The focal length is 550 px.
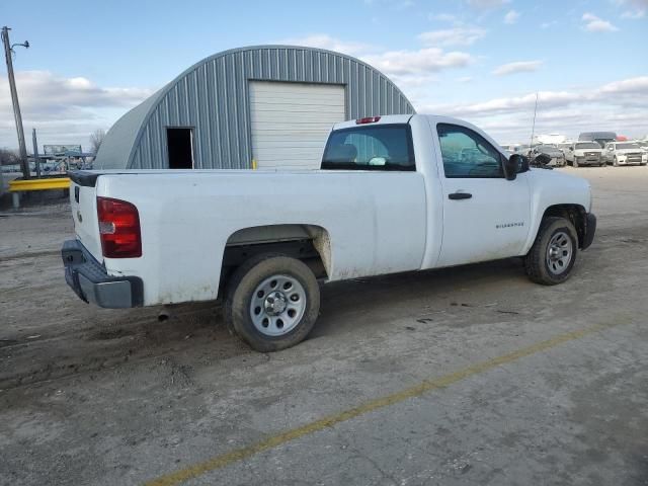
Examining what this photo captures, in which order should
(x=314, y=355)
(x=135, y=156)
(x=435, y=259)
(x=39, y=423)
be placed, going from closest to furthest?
1. (x=39, y=423)
2. (x=314, y=355)
3. (x=435, y=259)
4. (x=135, y=156)

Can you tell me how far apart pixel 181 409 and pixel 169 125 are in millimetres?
14187

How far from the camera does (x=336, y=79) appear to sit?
19.0m

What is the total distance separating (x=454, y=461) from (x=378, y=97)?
1829 centimetres

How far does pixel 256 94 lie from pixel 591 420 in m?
16.2

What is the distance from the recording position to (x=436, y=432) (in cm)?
328

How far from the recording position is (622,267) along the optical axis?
7.88m

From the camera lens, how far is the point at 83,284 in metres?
4.13

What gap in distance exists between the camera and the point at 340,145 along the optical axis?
6.46 metres

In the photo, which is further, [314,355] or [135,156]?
[135,156]

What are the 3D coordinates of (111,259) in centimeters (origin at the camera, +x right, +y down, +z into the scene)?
(-150, 12, 391)

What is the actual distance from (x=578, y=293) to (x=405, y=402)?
3.72 metres

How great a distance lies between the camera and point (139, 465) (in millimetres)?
2986

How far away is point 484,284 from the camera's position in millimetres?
6953

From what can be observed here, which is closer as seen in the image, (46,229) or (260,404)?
(260,404)

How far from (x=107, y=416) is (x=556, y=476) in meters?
2.68

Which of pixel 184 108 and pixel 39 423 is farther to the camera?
pixel 184 108

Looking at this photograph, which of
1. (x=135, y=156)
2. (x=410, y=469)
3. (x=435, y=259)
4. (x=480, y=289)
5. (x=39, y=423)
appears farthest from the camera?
(x=135, y=156)

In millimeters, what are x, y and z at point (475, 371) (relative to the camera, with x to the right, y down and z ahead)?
(1145, 969, 4176)

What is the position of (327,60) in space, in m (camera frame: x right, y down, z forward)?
(0.12, -6.20, 18.72)

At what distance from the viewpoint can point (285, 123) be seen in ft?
60.8

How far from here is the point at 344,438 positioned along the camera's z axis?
10.6 feet

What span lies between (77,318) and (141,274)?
2222 millimetres
